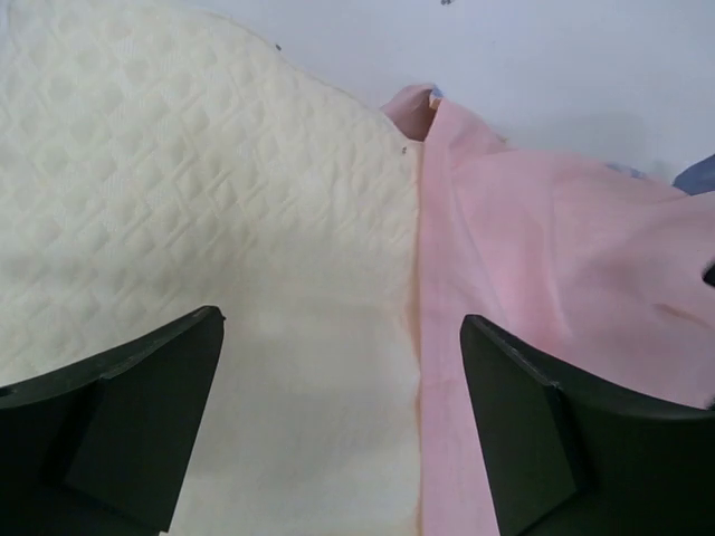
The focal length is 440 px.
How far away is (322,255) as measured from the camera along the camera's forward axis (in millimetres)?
215

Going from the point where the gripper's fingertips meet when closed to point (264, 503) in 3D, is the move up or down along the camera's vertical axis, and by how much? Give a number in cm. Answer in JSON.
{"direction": "down", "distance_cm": 9.2}

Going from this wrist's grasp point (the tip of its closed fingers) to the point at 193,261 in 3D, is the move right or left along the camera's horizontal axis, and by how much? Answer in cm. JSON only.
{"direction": "left", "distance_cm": 6.4}

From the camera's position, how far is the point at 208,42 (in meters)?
0.193

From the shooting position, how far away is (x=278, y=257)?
207 mm

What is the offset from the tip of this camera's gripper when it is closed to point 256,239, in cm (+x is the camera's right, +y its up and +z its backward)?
(-4.0, 3.1, -5.1)

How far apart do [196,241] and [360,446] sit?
0.432 feet

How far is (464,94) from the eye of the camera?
0.365 metres

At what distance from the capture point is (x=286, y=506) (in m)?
0.211

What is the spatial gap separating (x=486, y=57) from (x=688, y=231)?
213 mm

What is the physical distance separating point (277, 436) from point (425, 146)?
16.7cm

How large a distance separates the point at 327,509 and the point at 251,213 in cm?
15.2

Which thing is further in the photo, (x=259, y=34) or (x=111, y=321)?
(x=259, y=34)

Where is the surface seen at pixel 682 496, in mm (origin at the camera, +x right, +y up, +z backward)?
(40, -27, -53)

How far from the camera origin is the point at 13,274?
0.527ft

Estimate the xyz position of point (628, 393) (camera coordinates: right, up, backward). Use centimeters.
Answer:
(5.1, -2.3, -8.1)

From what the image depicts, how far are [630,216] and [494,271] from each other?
3.99 inches

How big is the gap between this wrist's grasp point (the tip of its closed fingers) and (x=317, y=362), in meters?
0.076

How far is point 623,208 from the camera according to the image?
0.275 meters

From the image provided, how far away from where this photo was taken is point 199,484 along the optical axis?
19.0cm

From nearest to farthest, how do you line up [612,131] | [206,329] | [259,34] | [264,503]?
[206,329]
[264,503]
[259,34]
[612,131]

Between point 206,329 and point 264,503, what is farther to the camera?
point 264,503

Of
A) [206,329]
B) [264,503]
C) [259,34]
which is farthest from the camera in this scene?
[259,34]

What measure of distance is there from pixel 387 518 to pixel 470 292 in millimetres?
130

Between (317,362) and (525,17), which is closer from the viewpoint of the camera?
(317,362)

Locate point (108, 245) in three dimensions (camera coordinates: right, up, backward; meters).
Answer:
(-0.098, 0.011, -0.173)

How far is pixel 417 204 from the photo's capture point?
237mm
